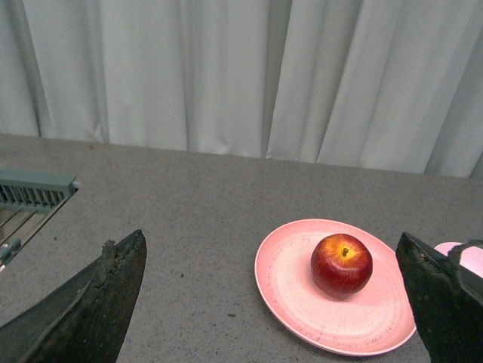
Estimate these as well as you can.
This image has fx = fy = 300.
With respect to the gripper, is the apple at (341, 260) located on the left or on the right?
right

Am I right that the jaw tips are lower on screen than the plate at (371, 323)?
no

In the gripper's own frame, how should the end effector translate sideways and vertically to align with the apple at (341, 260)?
119 mm right / 209 mm down

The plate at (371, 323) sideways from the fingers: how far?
159 mm right

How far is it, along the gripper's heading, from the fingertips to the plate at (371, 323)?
167 mm

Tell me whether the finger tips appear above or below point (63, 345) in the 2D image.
above

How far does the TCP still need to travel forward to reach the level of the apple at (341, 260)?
207 mm

